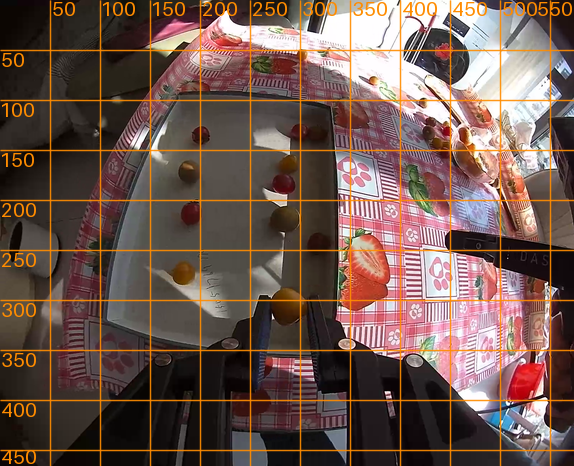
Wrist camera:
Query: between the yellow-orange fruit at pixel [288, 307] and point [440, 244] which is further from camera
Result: point [440, 244]
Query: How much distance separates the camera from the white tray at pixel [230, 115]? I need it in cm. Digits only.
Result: 26
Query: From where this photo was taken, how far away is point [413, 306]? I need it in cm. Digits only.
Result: 23
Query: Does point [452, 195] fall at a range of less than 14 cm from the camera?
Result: No.
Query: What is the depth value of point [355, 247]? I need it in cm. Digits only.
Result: 24
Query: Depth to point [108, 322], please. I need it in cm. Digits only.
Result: 15
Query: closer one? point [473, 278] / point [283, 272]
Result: point [283, 272]
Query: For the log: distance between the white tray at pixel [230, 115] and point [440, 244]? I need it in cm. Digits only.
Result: 34
